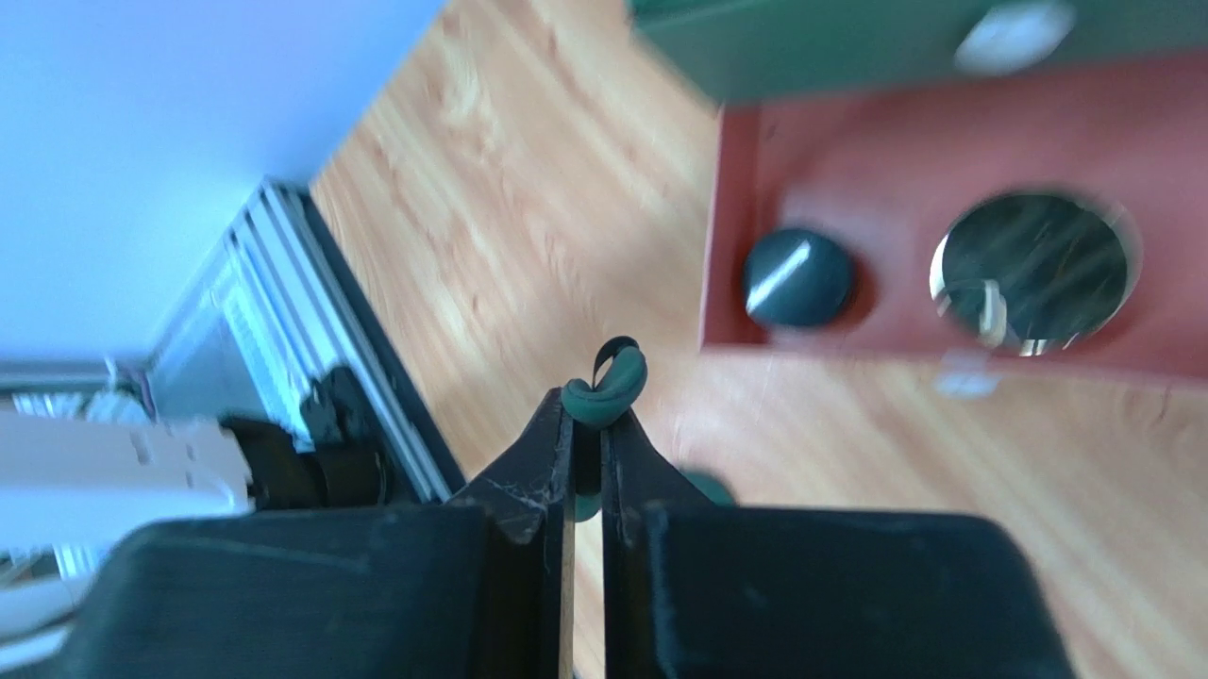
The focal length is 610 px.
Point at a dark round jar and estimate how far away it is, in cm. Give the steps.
Location: (798, 279)
Opposite edges: (743, 278), (854, 278)
Span in pixels = 854 - 743 = 111 px
Actual span ≈ 4.6 cm
Depth = focal length · actual span / span in pixels = 610 · 4.6 / 111 = 25.3 cm
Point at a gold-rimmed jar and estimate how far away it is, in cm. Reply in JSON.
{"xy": [1033, 269], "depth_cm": 19.9}
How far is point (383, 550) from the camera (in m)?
0.033
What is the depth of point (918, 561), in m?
0.032
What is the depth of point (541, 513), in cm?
7.8
